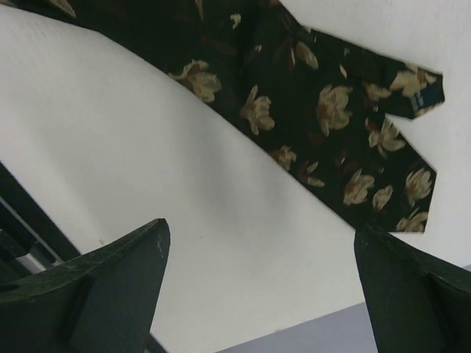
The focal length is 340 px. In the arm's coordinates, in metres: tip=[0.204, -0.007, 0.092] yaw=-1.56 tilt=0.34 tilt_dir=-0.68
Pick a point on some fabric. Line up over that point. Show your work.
Fabric: pixel (305, 90)
Where the gripper would land: (231, 139)
Offset right in the image: about 0.045 m
Offset up in the image: about 0.031 m
Image right, in the arm's axes = (cos(yaw), sin(yaw)) = (cos(-1.56), sin(-1.56)) = (0.011, -1.000)
Image up, in the arm's axes = (-sin(yaw), cos(yaw)) = (1.000, 0.011)
Move = offset right * image right + offset up * image up = 0.045 * (0.011, -1.000) + 0.031 * (1.000, 0.011) = (0.031, -0.045) m
Target = tip + move = (0.204, -0.007) + (0.031, -0.045) = (0.235, -0.052) m
Distance to move = sqrt(0.031^2 + (-0.045)^2) = 0.055 m
Lined up before the move (within 0.02 m)? 0.055 >= 0.02, so no
